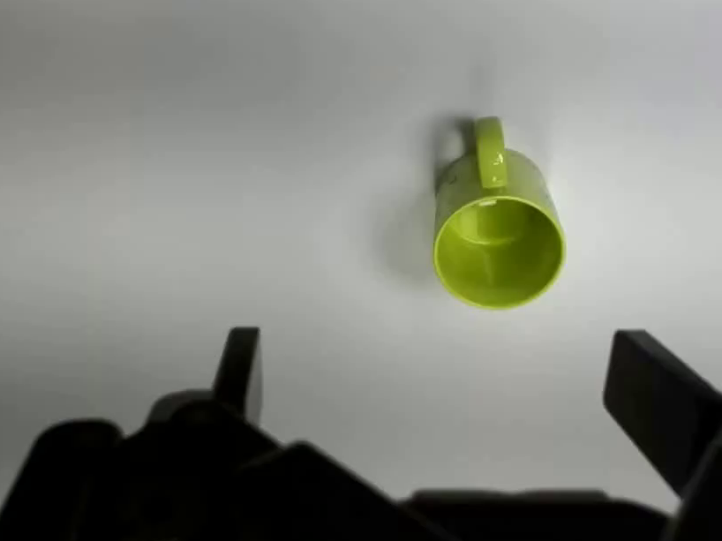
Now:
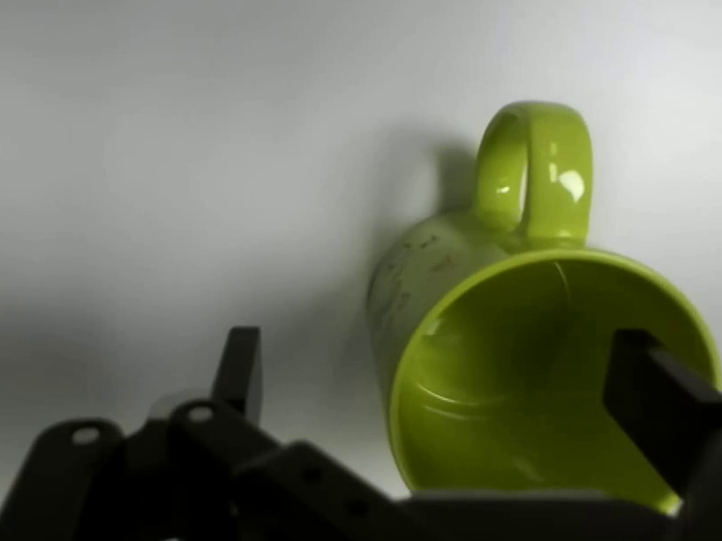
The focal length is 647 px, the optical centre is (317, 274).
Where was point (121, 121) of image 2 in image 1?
[304, 136]
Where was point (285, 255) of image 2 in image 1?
[391, 184]
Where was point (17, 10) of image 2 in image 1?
[249, 94]
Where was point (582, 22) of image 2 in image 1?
[524, 49]
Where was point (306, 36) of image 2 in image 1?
[385, 82]
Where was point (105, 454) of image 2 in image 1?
on the gripper
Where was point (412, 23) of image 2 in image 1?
[436, 66]
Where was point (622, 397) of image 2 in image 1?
on the gripper
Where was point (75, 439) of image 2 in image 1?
on the gripper
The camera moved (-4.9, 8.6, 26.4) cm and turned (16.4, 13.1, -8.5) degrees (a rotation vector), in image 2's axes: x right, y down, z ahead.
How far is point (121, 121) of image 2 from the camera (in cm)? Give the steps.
In image 1: (304, 136)
Lens distortion: small
Without the rotation = (304, 136) rotated by (-16.4, -13.1, 8.5) degrees = (161, 311)
Parallax in y = 311 - 121 = 190 px
Pixels from centre = 311 - 274 = 37 px
Depth = (focal length × move down - pixels from centre × move ahead) / parallax = (647 × 8.6 - 37 × 26.4) / 190 = (5564.2 - 976.8) / 190 = 4587.4 / 190 = 24.1 cm
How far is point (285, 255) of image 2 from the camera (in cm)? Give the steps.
In image 1: (391, 184)
Lens distortion: small
Without the rotation = (391, 184) rotated by (-16.4, -13.1, 8.5) degrees = (241, 371)
Parallax in y = 371 - 255 = 116 px
Pixels from centre = 371 - 274 = 97 px
Depth = (focal length × move down - pixels from centre × move ahead) / parallax = (647 × 8.6 - 97 × 26.4) / 116 = (5564.2 - 2560.8) / 116 = 3003.4 / 116 = 25.9 cm
